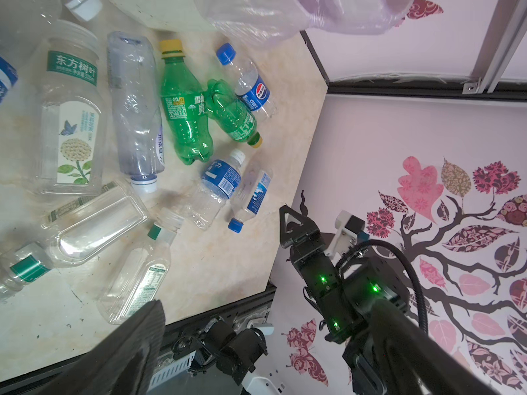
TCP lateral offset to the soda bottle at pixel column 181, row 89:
Left: 4.4 in
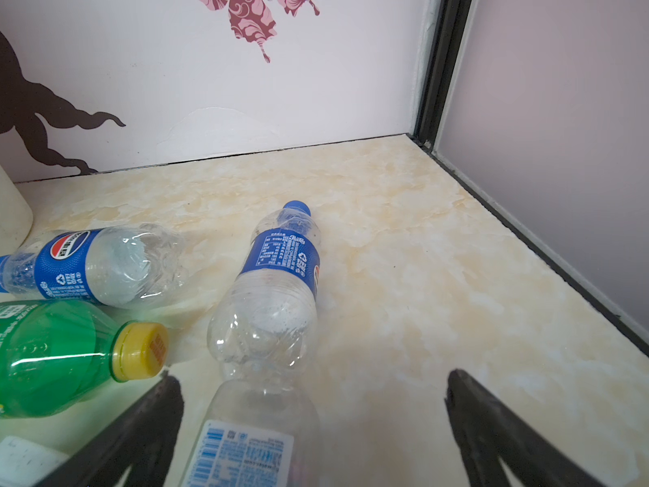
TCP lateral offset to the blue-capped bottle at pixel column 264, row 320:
Left: 1.0 in
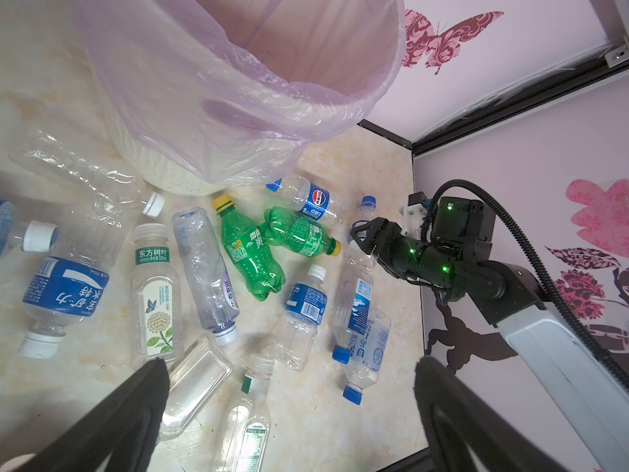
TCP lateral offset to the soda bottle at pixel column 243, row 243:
Left: 2.4 in
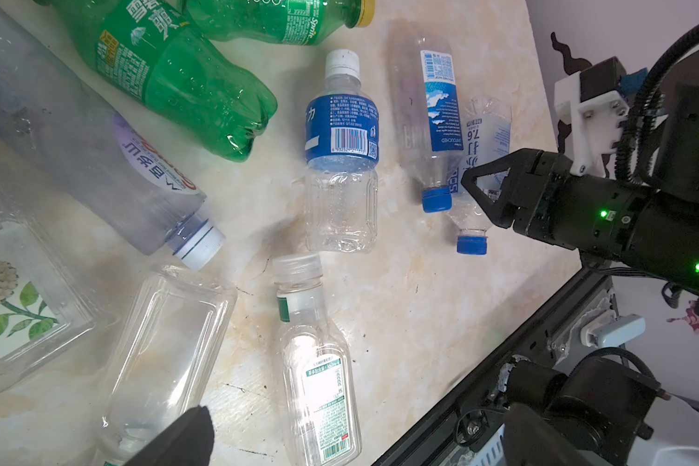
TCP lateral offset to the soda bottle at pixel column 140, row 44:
Left: 4.8 in
